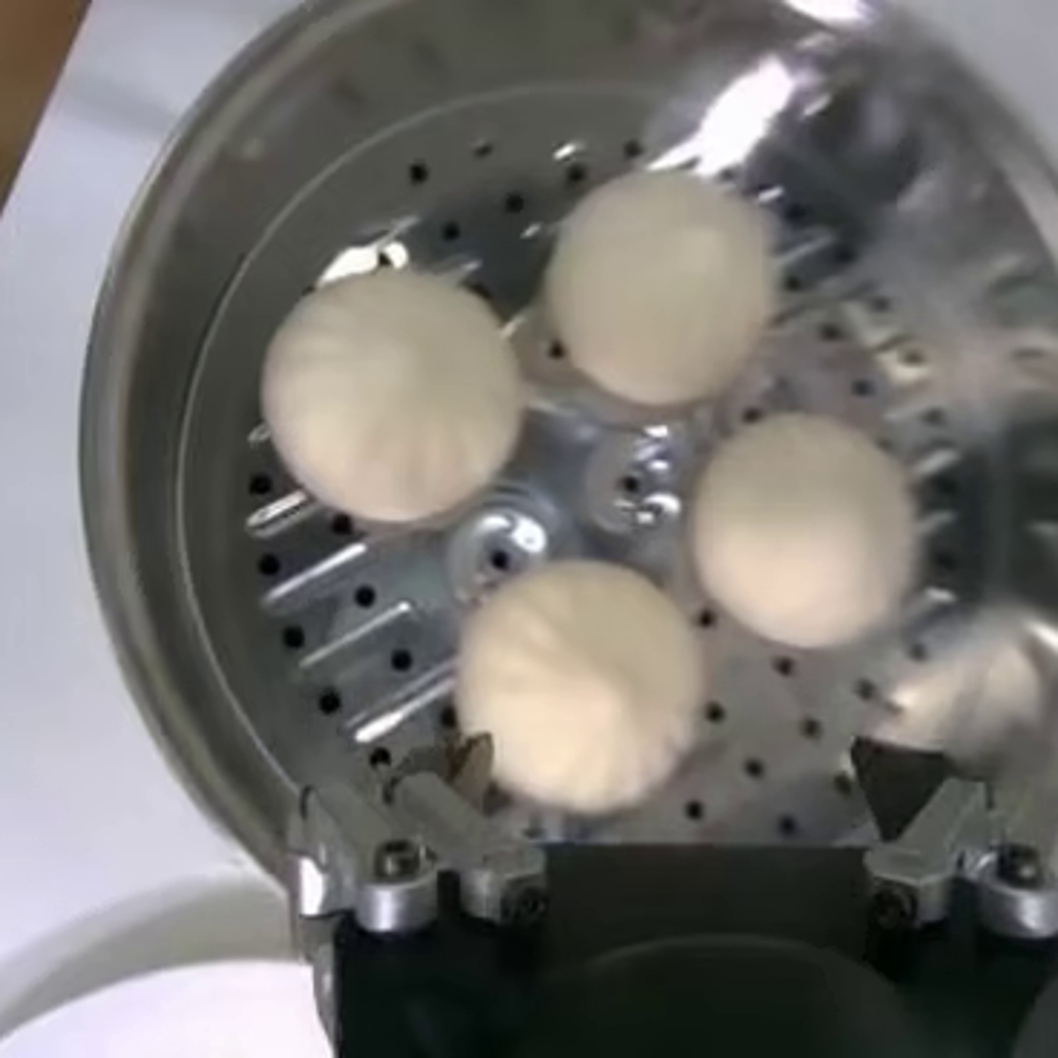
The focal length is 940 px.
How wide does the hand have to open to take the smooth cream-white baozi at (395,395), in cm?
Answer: It measures about 7.1 cm.
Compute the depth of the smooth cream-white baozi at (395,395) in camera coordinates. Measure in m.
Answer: Around 0.256 m.
